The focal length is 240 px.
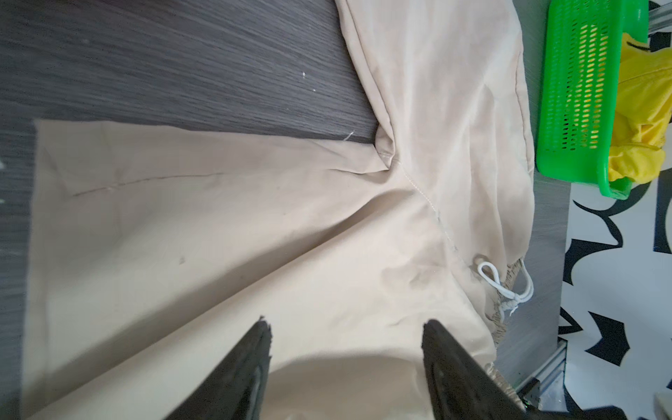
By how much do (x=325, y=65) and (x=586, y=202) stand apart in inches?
30.52

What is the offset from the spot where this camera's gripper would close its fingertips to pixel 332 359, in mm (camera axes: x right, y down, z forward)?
(-9, 79, 113)

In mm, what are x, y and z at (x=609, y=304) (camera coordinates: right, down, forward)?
(644, 236, 570)

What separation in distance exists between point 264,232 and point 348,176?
0.08 m

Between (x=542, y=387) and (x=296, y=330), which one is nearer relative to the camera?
(x=296, y=330)

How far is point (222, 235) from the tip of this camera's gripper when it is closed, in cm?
10.3

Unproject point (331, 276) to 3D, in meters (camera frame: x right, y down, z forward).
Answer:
(-0.010, 0.059, 0.197)

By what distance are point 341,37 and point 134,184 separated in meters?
0.18

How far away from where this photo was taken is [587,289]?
60.2 centimetres

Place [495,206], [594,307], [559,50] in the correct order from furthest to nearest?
1. [594,307]
2. [559,50]
3. [495,206]

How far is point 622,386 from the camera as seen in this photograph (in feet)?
1.80

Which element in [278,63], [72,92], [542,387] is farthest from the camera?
[542,387]

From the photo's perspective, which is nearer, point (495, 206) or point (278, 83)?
point (278, 83)

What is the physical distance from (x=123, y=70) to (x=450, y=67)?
0.29 m

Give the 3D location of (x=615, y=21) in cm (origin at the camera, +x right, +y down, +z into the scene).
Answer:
(39.6, -24.6, 34.1)

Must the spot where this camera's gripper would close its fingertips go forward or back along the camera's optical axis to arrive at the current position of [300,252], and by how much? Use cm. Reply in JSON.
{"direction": "forward", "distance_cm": 8.8}

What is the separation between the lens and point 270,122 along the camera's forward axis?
0.549ft

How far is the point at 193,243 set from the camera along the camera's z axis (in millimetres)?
145

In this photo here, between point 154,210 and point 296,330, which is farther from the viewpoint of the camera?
point 296,330

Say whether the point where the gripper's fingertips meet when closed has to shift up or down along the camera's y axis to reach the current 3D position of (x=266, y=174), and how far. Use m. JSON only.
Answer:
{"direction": "up", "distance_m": 0.069}

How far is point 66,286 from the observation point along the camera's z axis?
118 millimetres

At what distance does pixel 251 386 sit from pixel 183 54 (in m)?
0.16

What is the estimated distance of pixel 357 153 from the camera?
207 mm

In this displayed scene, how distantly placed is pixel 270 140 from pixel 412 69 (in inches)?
6.37

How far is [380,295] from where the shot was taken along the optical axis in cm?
23.0

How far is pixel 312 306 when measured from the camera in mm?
191

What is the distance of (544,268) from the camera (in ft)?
1.68
